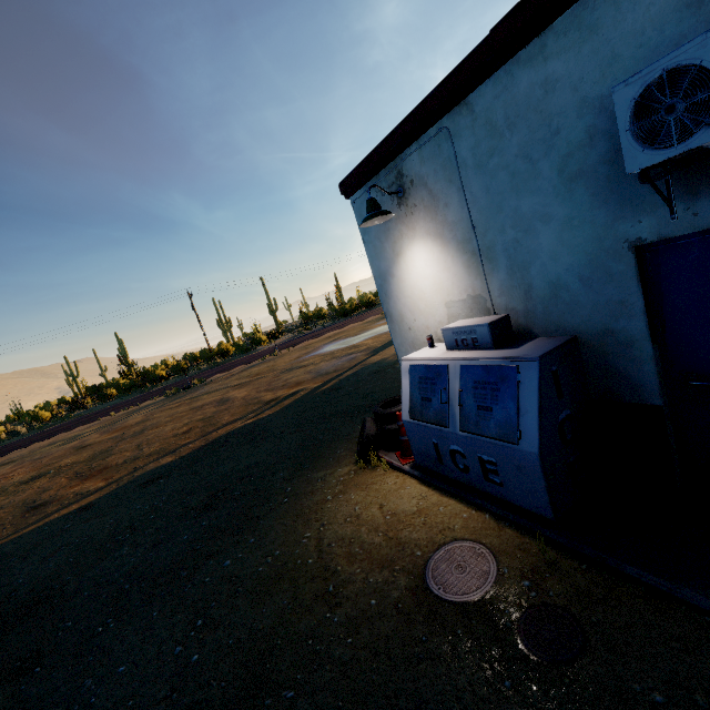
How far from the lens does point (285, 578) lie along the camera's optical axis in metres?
3.96

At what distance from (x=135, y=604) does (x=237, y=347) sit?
117 ft

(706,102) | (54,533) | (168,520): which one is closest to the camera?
(706,102)

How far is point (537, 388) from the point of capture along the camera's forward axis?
3.10m

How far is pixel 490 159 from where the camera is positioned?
3.51 metres

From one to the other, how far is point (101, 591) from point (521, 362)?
6342mm

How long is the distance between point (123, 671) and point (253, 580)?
4.44ft

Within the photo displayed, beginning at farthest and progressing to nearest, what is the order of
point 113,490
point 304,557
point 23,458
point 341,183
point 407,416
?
point 23,458 → point 113,490 → point 341,183 → point 407,416 → point 304,557

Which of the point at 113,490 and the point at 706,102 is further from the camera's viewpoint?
the point at 113,490

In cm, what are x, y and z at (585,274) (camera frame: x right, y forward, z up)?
(204, 314, 71)

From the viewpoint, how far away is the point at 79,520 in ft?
25.7

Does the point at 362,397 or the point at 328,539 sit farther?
the point at 362,397

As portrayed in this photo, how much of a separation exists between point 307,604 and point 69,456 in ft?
55.0

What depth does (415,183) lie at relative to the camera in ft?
14.5

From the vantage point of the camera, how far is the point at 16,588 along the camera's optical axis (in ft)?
19.1

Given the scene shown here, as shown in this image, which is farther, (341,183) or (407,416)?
(341,183)

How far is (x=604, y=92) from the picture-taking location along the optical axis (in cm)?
261

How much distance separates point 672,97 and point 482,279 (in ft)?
6.99

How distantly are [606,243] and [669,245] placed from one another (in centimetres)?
40

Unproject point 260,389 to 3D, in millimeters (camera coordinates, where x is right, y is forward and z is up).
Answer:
(-4273, 15992, -1574)

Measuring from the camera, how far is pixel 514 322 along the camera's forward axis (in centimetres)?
392

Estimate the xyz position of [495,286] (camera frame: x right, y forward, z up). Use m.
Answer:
(1.57, 3.97, 0.76)

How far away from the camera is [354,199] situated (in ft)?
18.4
